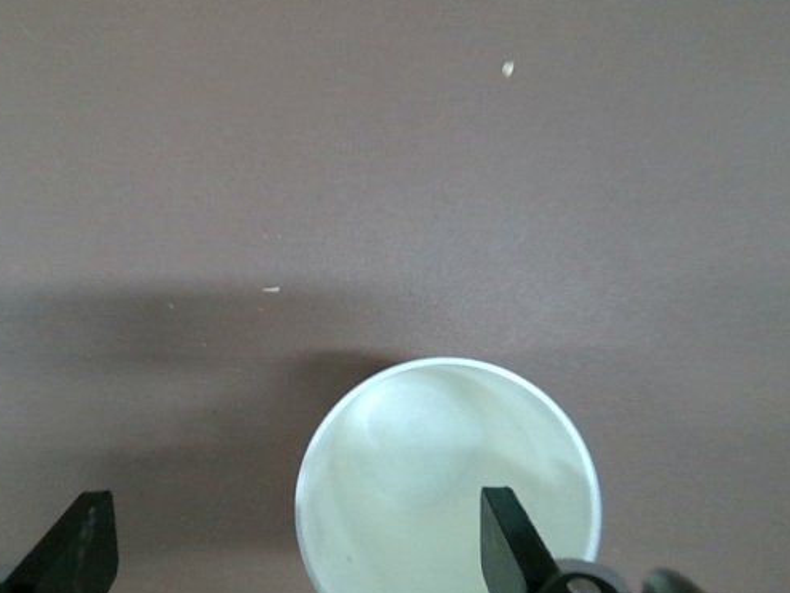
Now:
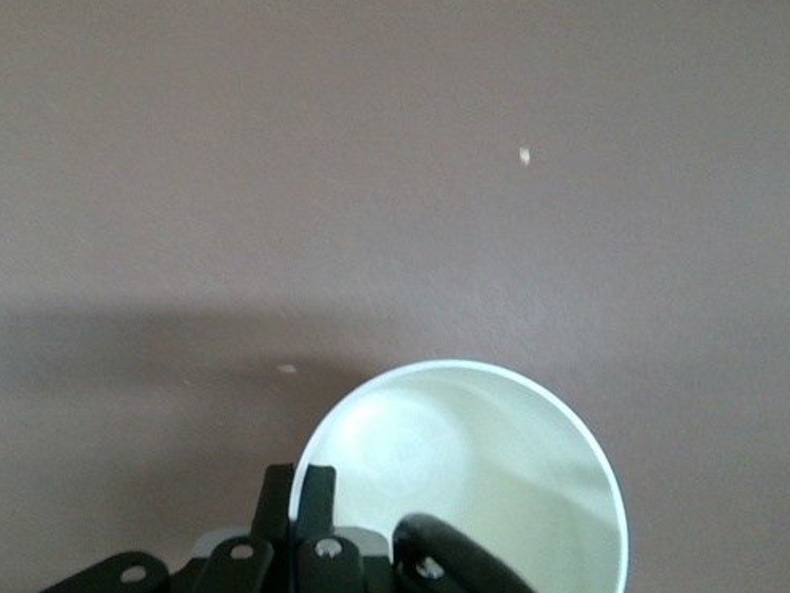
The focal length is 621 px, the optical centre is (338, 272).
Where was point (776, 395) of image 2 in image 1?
[762, 300]
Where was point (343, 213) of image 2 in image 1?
[322, 129]
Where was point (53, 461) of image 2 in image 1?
[42, 384]
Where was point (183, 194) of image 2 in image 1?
[160, 115]
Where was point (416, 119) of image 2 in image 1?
[395, 31]
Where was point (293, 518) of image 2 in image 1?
on the gripper
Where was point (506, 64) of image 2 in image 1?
out of view
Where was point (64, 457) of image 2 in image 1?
[53, 380]
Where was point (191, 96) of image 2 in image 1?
[165, 16]
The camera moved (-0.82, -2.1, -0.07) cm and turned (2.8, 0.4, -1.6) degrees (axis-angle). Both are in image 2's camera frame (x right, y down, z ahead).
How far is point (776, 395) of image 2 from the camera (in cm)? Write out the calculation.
Match in image 1: (762, 300)
Lens distortion: small
Without the rotation = (762, 300) rotated by (-2.8, -0.4, 1.6) degrees = (756, 342)
Shift in y = 342 - 395 = -53 px
Pixels from centre = 342 - 272 = 70 px
Depth = (focal length * move down - pixels from centre * move ahead) / shift = (621 * (-2.1) - 70 * (-0.07)) / (-53) = (-1304.1 - (-4.9)) / (-53) = -1299.2 / (-53) = 24.5 cm
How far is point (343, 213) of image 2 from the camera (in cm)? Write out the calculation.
Match in image 1: (322, 129)
Lens distortion: small
Without the rotation = (322, 129) rotated by (-2.8, -0.4, 1.6) degrees = (321, 160)
Shift in y = 160 - 213 = -53 px
Pixels from centre = 160 - 272 = -112 px
Depth = (focal length * move down - pixels from centre * move ahead) / shift = (621 * (-2.1) - (-112) * (-0.07)) / (-53) = (-1304.1 - 7.84) / (-53) = -1311.94 / (-53) = 24.8 cm
